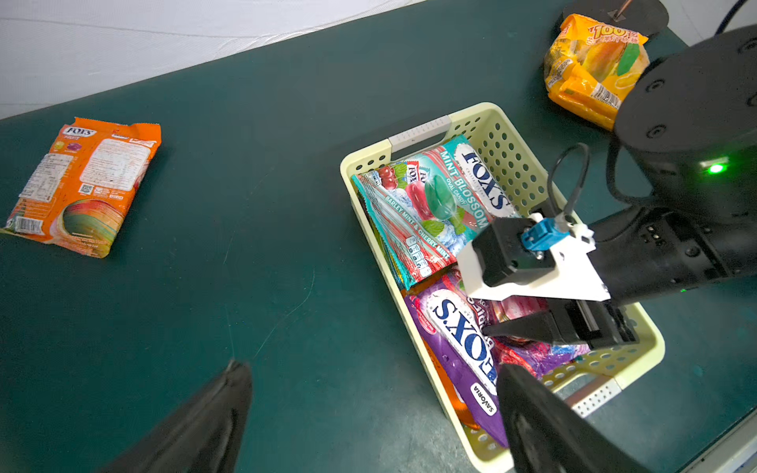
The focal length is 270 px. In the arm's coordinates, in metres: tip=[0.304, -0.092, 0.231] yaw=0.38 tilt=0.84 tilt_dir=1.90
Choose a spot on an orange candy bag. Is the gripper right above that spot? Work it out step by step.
Orange candy bag: pixel (80, 189)
Going straight down, the gripper lands at: (363, 350)
Error right in the image ≈ -0.346 m
Error up in the image ≈ 0.169 m
Image right, in the arm's axes = (cos(yaw), sin(yaw)) = (cos(0.38), sin(0.38)) = (0.929, 0.371)
Image up, in the arm's axes = (-sin(yaw), cos(yaw)) = (-0.371, 0.929)
Move = error right × image right + error up × image up = -0.346 × (0.929, 0.371) + 0.169 × (-0.371, 0.929) = (-0.384, 0.029) m
Goal = tip + move = (0.304, -0.092) + (-0.384, 0.029) = (-0.080, -0.063) m
Length of the move = √((-0.384)² + 0.029²) = 0.385 m
Lined up (within 0.02 m)? 0.385 ≥ 0.02, so no
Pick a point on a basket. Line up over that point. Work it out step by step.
Basket: pixel (587, 381)
Going straight down, the gripper lands at: (363, 350)
Error right in the image ≈ 0.203 m
Error up in the image ≈ -0.023 m
Image right, in the arm's axes = (cos(yaw), sin(yaw)) = (cos(0.38), sin(0.38)) = (0.929, 0.371)
Image up, in the arm's axes = (-sin(yaw), cos(yaw)) = (-0.371, 0.929)
Move = error right × image right + error up × image up = 0.203 × (0.929, 0.371) + (-0.023) × (-0.371, 0.929) = (0.197, 0.054) m
Goal = tip + move = (0.304, -0.092) + (0.197, 0.054) = (0.501, -0.038) m
Length of the move = √(0.197² + 0.054²) = 0.204 m
Lined up before the move (within 0.02 m)? 0.204 ≥ 0.02, so no
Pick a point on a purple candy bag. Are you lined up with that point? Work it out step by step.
Purple candy bag: pixel (450, 316)
Going straight down, the gripper lands at: (363, 350)
Error right in the image ≈ 0.078 m
Error up in the image ≈ 0.029 m
Image right, in the arm's axes = (cos(yaw), sin(yaw)) = (cos(0.38), sin(0.38)) = (0.929, 0.371)
Image up, in the arm's axes = (-sin(yaw), cos(yaw)) = (-0.371, 0.929)
Move = error right × image right + error up × image up = 0.078 × (0.929, 0.371) + 0.029 × (-0.371, 0.929) = (0.062, 0.056) m
Goal = tip + move = (0.304, -0.092) + (0.062, 0.056) = (0.366, -0.036) m
Length of the move = √(0.062² + 0.056²) = 0.084 m
Lined up (within 0.02 m)? 0.084 ≥ 0.02, so no
